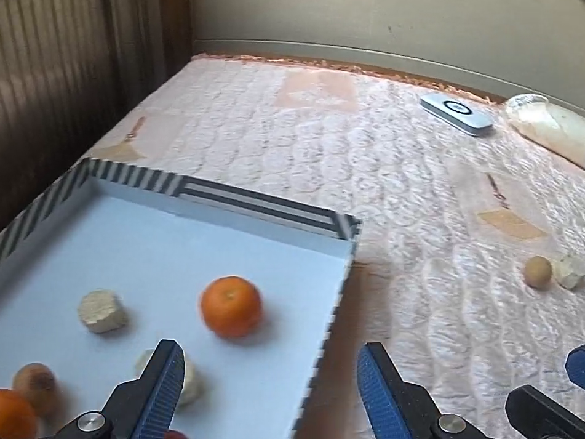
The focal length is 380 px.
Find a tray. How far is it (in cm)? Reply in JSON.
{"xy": [145, 234], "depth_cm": 26.6}
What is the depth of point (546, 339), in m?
0.21
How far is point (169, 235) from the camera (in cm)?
26.6
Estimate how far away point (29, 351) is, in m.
0.20
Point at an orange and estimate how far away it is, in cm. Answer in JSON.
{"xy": [230, 306], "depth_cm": 19.3}
